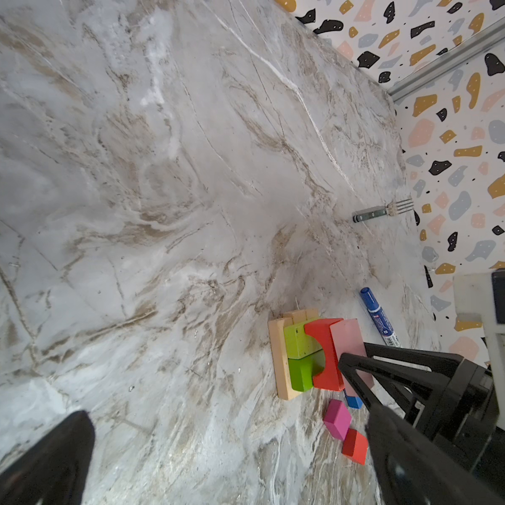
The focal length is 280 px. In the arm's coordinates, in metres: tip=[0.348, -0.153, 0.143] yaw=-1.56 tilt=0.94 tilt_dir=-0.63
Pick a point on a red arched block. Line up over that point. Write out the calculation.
Red arched block: pixel (331, 355)
Spot straight below the gripper: (104, 384)
Offset right in the picture ≈ 0.186 m
Offset up in the picture ≈ 0.013 m
Picture right, in the arm's axes = (cos(yaw), sin(yaw)) = (cos(-1.56), sin(-1.56)) = (0.011, -1.000)
Picture up, in the arm's axes = (-sin(yaw), cos(yaw)) = (1.000, 0.011)
Move = offset right · picture right + offset up · picture up = 0.186 · (0.011, -1.000) + 0.013 · (1.000, 0.011) = (0.015, -0.186) m
New position = tip + move = (0.348, -0.153) + (0.015, -0.186) = (0.363, -0.339) m
Distance to move = √(0.015² + (-0.186)²) = 0.187 m
Lined up before the move (within 0.02 m)? 0.187 ≥ 0.02, so no
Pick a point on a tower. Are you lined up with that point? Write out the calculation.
Tower: pixel (292, 358)
Spot straight below the gripper: (104, 384)
Offset right in the picture ≈ 0.174 m
Offset up in the picture ≈ 0.010 m
Picture right, in the arm's axes = (cos(yaw), sin(yaw)) = (cos(-1.56), sin(-1.56)) = (0.011, -1.000)
Picture up, in the arm's axes = (-sin(yaw), cos(yaw)) = (1.000, 0.011)
Move = offset right · picture right + offset up · picture up = 0.174 · (0.011, -1.000) + 0.010 · (1.000, 0.011) = (0.012, -0.174) m
New position = tip + move = (0.348, -0.153) + (0.012, -0.174) = (0.360, -0.327) m
Distance to move = √(0.012² + (-0.174)²) = 0.174 m
Lined up (within 0.02 m)? 0.174 ≥ 0.02, so no
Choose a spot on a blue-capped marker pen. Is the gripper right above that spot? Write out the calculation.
Blue-capped marker pen: pixel (377, 317)
Spot straight below the gripper: (104, 384)
Offset right in the picture ≈ 0.393 m
Offset up in the picture ≈ 0.058 m
Picture right, in the arm's axes = (cos(yaw), sin(yaw)) = (cos(-1.56), sin(-1.56)) = (0.011, -1.000)
Picture up, in the arm's axes = (-sin(yaw), cos(yaw)) = (1.000, 0.011)
Move = offset right · picture right + offset up · picture up = 0.393 · (0.011, -1.000) + 0.058 · (1.000, 0.011) = (0.062, -0.392) m
New position = tip + move = (0.348, -0.153) + (0.062, -0.392) = (0.410, -0.545) m
Distance to move = √(0.062² + (-0.392)²) = 0.397 m
Lined up (within 0.02 m)? 0.397 ≥ 0.02, so no
